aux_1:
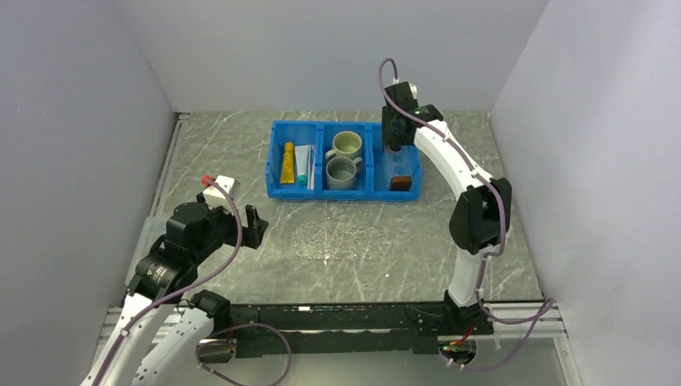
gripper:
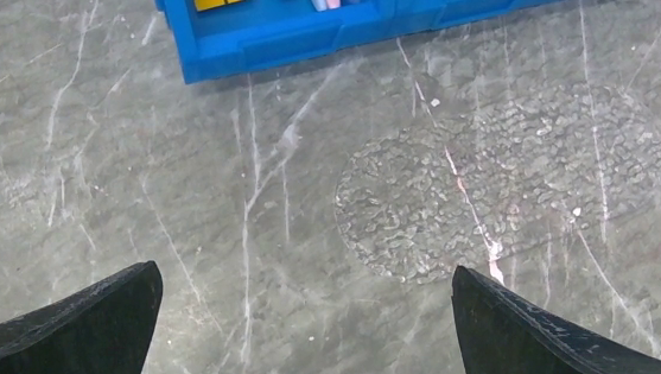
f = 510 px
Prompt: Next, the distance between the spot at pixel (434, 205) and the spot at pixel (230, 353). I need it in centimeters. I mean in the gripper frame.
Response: ~18.4 cm.

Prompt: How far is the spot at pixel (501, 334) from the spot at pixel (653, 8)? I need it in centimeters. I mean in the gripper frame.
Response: ~50.1 cm.

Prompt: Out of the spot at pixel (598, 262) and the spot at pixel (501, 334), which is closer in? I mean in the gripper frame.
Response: The spot at pixel (501, 334).

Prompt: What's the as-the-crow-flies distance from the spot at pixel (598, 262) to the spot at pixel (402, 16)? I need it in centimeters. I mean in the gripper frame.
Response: ~24.4 cm.

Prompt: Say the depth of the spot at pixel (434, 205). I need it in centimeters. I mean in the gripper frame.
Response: ~39.2 cm.

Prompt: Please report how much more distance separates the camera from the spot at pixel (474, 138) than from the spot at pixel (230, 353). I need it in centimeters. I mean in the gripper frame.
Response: ~7.6 cm.

